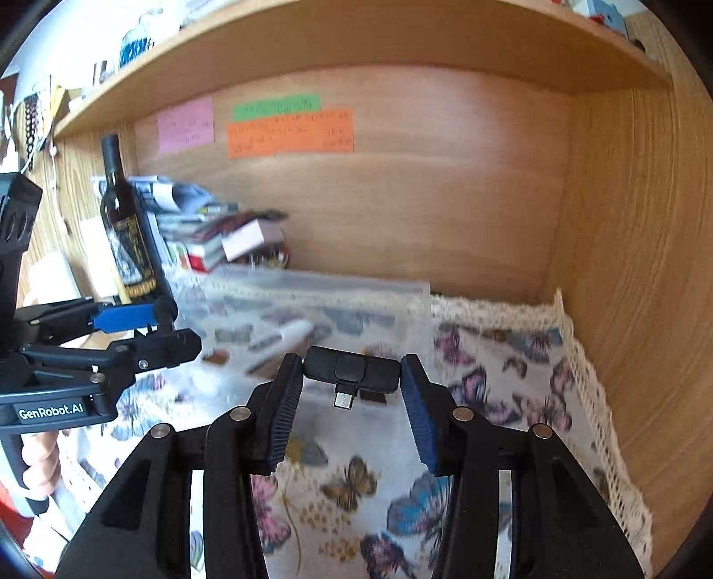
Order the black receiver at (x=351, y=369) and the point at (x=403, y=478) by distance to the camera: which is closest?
black receiver at (x=351, y=369)
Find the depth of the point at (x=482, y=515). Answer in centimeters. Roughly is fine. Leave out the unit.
4
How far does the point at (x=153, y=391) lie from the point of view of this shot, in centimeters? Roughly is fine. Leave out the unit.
23
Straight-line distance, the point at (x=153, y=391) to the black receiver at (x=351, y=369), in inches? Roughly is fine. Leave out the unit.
10
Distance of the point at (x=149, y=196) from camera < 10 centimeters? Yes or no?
No.
